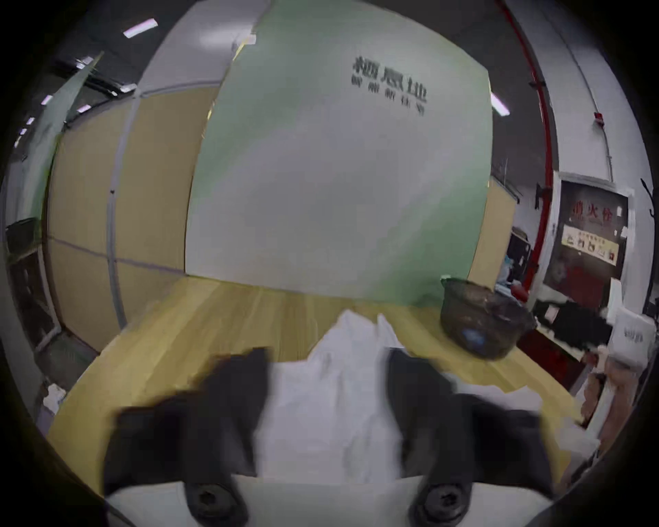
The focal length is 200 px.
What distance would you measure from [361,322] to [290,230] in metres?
0.342

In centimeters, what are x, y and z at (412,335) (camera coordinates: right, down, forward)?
(24.1, 20.6, 51.6)

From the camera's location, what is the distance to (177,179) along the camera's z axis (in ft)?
1.558

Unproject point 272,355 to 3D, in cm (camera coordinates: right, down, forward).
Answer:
(-11.2, 18.0, 34.9)

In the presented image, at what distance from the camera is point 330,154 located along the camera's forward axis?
54.2 cm

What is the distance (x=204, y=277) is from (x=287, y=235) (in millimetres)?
325

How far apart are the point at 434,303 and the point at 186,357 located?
86.1cm

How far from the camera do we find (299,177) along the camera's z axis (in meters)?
0.548

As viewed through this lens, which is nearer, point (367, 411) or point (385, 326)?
point (367, 411)

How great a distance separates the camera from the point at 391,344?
45.2cm

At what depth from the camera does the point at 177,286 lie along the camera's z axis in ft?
1.609

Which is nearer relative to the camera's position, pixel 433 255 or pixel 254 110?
pixel 254 110

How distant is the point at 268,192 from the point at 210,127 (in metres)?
0.313

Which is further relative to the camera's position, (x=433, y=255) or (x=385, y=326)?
(x=433, y=255)

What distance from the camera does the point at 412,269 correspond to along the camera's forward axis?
0.692 meters

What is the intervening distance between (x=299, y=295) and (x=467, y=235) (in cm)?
72.7

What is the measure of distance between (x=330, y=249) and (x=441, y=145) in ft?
1.948

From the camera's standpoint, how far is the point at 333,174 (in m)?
0.561

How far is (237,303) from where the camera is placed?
19.73 inches

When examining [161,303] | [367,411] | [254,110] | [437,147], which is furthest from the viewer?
[437,147]

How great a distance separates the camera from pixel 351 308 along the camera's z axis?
0.613 metres

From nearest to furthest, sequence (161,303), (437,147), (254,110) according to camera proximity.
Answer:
(161,303) < (254,110) < (437,147)

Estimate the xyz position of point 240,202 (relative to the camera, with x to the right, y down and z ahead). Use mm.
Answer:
(-272, -190, 537)
